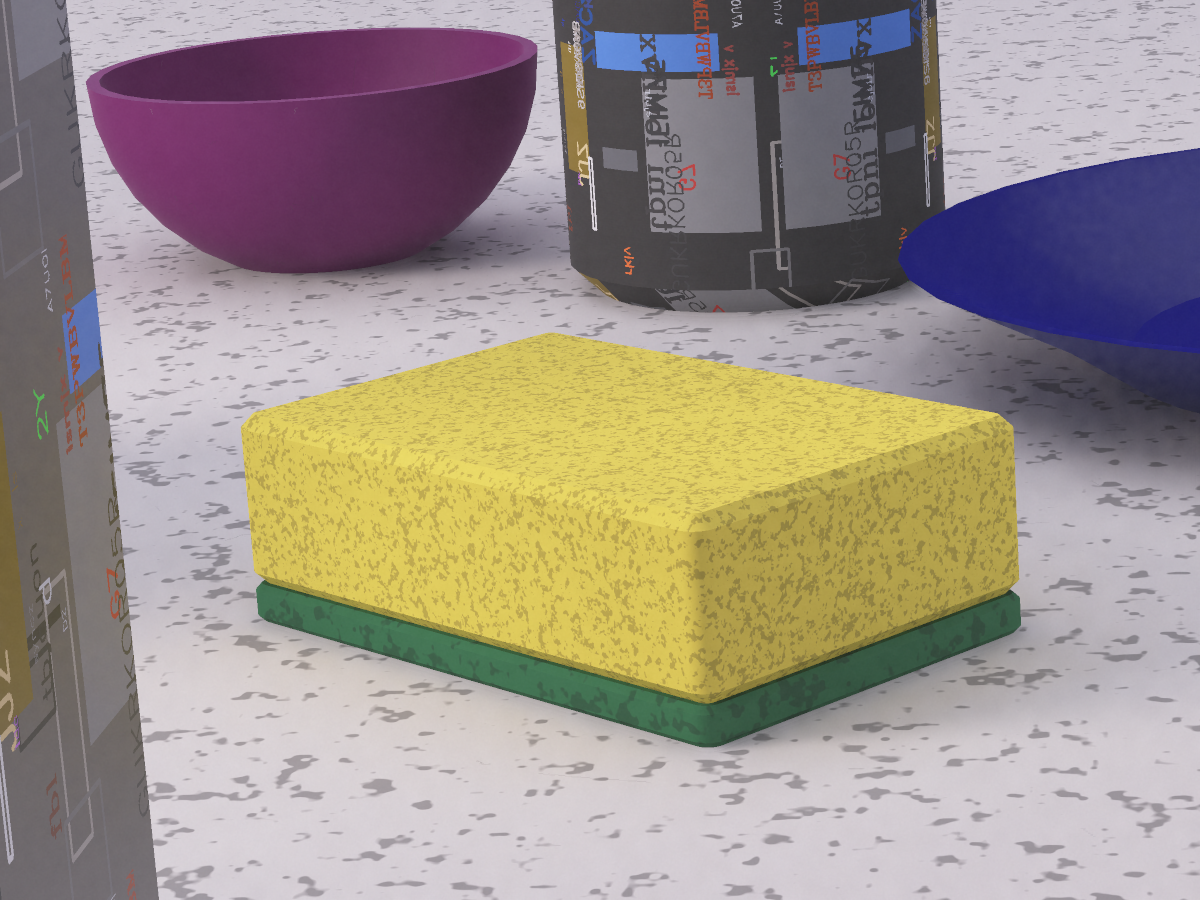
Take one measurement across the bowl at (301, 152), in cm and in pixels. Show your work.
True span ≈ 9.1 cm
Edge pixels: (114, 167), (523, 136)
Span in pixels = √((523 - 114)² + (167 - 136)²) = 410 px
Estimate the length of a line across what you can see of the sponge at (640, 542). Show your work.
True span ≈ 12.0 cm
Edge pixels: (245, 470), (1020, 611)
Span in pixels = √((1020 - 245)² + (611 - 470)²) = 788 px
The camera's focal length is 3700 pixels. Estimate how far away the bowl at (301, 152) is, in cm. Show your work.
Depth = focal length × true span / span in pixels = 3700 × 9.1 / 410 = 82.1 cm
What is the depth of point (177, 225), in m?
0.819
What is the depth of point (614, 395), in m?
0.562
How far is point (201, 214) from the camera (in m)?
0.807
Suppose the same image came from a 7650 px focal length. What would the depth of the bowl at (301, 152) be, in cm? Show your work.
Depth = focal length × true span / span in pixels = 7650 × 9.1 / 410 = 169.8 cm
